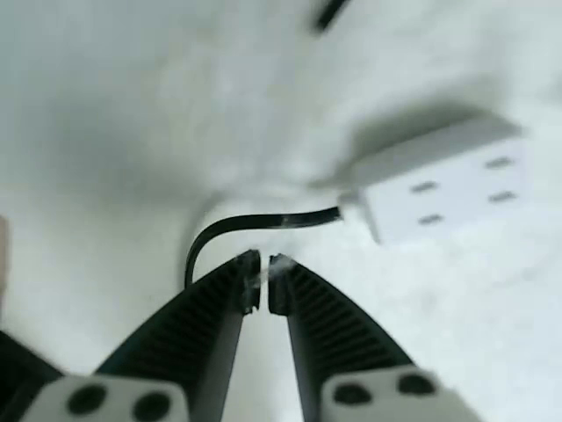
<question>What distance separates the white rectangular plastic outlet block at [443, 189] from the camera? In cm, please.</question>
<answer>Maybe 12.4 cm.</answer>
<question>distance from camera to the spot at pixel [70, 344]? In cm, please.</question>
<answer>18.4 cm from the camera.</answer>
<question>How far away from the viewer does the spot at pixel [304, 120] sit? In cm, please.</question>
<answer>About 12.8 cm.</answer>
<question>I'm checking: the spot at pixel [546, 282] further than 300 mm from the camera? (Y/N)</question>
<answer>N</answer>
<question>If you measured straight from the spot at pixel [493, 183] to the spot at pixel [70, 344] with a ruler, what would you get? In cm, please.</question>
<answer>Best guess: 18.8 cm.</answer>
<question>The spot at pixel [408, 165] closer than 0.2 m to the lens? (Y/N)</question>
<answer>Y</answer>
